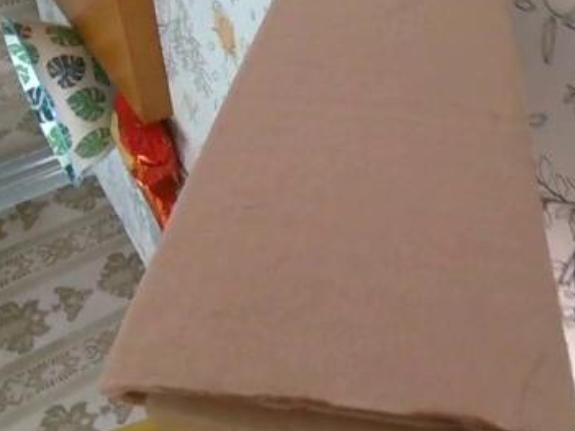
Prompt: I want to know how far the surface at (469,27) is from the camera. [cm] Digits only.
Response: 9.9

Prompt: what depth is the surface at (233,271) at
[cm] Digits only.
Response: 6.7

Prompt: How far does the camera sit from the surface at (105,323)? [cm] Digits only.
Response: 82.1

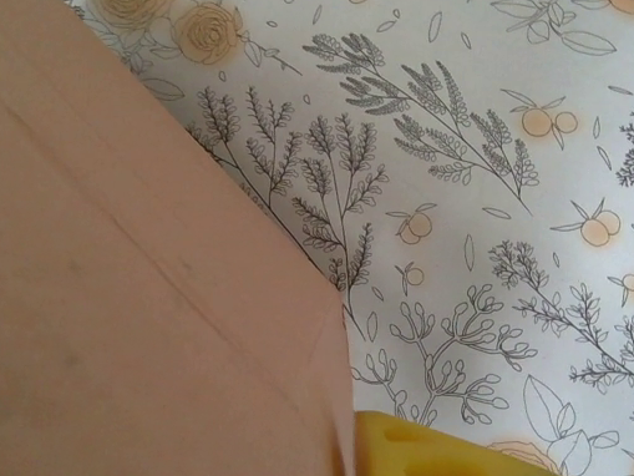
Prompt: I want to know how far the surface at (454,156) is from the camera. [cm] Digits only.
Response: 19.3

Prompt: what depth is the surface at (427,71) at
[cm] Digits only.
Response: 19.7

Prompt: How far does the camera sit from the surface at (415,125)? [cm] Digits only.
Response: 19.6

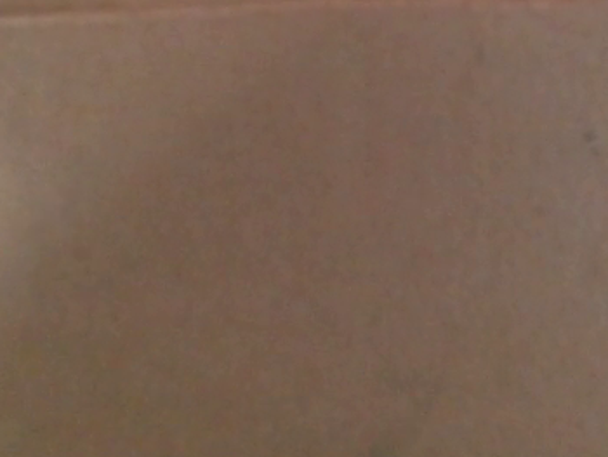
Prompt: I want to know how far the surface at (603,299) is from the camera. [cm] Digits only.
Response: 5.0

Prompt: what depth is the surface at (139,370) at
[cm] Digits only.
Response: 5.0

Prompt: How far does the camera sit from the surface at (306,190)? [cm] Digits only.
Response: 4.6

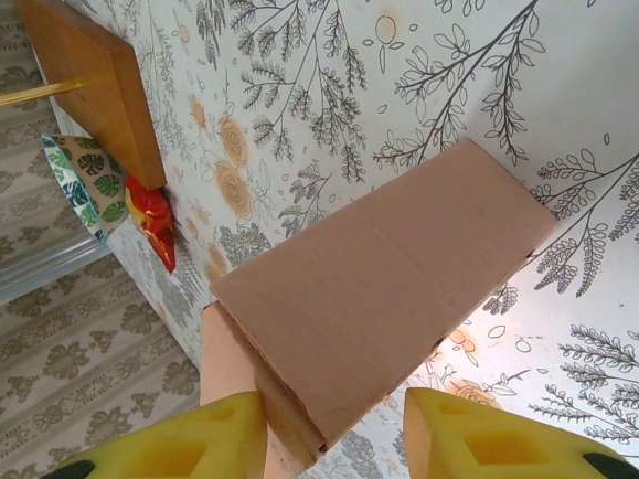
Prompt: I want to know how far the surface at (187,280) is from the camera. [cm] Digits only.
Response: 49.6

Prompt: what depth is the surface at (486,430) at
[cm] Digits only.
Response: 7.0

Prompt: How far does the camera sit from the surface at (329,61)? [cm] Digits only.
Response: 17.5

